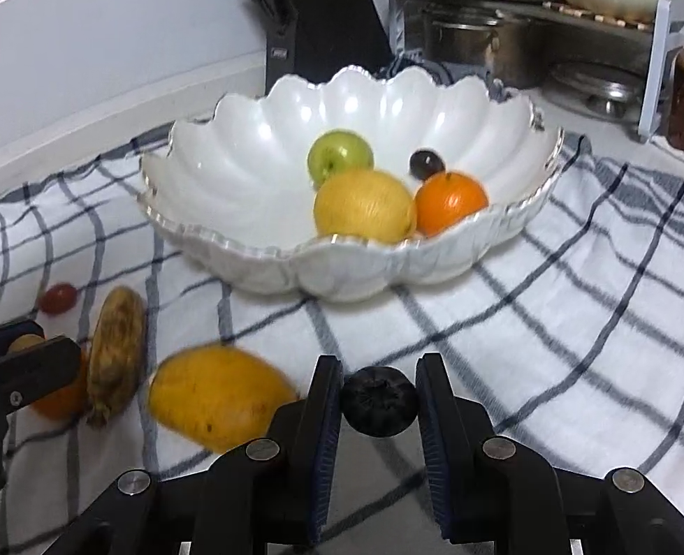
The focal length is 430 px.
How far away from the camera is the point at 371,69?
526 mm

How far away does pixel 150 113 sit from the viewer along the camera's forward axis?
1.649 feet

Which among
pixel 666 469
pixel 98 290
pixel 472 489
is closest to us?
pixel 472 489

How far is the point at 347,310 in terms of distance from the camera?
9.60 inches

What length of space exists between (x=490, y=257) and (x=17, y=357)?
25.7 centimetres

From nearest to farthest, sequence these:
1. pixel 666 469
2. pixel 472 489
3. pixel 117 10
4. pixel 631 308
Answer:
pixel 472 489
pixel 666 469
pixel 631 308
pixel 117 10

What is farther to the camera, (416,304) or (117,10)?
(117,10)

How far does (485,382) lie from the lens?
0.645ft

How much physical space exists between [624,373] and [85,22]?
24.97 inches

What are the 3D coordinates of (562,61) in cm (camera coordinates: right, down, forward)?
(29.0, -28.7, 46.7)

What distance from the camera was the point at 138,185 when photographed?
15.59 inches

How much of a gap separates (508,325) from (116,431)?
21.6 cm

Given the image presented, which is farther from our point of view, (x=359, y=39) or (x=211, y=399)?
(x=359, y=39)

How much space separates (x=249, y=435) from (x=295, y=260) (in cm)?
7.5

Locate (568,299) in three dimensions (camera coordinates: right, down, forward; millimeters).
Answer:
(133, 15, 229)

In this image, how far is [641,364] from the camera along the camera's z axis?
18.6 centimetres

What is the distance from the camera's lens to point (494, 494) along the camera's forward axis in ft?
0.22

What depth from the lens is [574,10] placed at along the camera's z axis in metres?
0.37

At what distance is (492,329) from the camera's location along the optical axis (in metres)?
0.22

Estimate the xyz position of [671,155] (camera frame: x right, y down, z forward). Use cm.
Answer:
(36.5, -13.3, 36.4)

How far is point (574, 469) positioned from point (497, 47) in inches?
20.14

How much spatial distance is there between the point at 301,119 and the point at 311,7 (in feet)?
0.59
